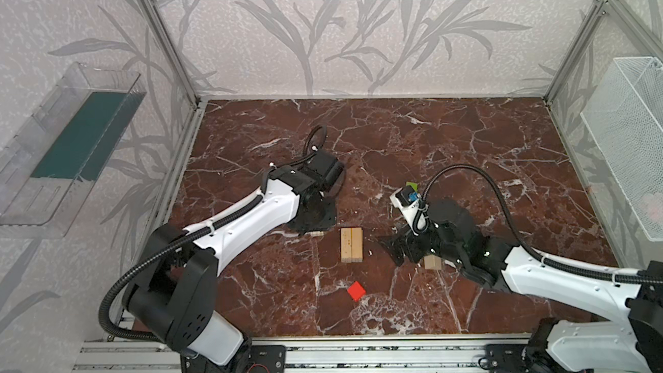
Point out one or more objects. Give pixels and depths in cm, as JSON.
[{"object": "red block", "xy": [356, 290], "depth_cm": 84.9}]
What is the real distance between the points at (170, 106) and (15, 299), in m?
0.634
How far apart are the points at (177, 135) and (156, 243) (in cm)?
81.9
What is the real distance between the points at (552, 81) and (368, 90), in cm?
60.3
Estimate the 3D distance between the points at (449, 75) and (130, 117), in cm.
91.1
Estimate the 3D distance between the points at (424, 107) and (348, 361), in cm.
75.2
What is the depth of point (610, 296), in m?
0.466
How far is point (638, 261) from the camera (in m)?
0.909
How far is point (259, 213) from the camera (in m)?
0.538
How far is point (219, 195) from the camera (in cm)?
100.5
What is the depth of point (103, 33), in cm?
85.2
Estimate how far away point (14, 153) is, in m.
0.627
